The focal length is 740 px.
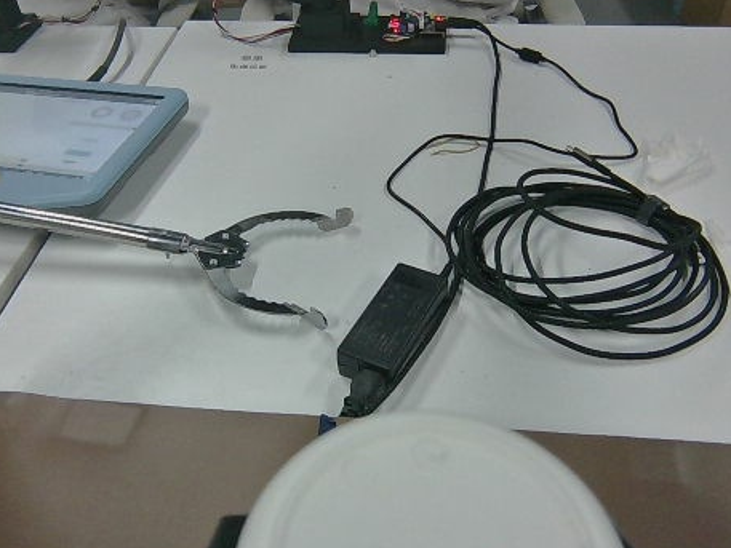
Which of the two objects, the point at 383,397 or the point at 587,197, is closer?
the point at 383,397

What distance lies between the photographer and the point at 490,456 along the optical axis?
0.13m

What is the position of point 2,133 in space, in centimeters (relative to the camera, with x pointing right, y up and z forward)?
(-37.4, 14.5, 76.3)

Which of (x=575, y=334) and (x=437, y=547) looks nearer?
(x=437, y=547)

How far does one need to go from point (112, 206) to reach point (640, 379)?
498mm

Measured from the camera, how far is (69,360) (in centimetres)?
57.7

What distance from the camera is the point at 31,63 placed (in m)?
0.94

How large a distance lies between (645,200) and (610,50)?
1.059 ft

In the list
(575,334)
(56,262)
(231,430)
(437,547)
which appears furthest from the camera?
(56,262)

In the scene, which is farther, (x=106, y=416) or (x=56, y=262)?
(x=56, y=262)

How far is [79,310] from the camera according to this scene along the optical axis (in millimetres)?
616

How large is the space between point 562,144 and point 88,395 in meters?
0.52

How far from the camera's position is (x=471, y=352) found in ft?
1.87

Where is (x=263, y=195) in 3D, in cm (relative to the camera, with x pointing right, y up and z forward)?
(-10.0, 7.6, 72.3)

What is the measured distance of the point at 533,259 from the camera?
0.64 m

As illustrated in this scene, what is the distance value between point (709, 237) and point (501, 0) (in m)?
0.74

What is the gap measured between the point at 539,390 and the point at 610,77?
473 millimetres

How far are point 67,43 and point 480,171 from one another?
590 mm

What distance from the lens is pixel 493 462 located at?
12.6cm

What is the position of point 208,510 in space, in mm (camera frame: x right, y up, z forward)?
(-84, -127, 397)

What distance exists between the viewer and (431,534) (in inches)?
4.53

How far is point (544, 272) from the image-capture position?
0.62 metres

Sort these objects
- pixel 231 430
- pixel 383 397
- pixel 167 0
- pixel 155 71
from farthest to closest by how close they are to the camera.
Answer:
pixel 167 0 → pixel 155 71 → pixel 383 397 → pixel 231 430
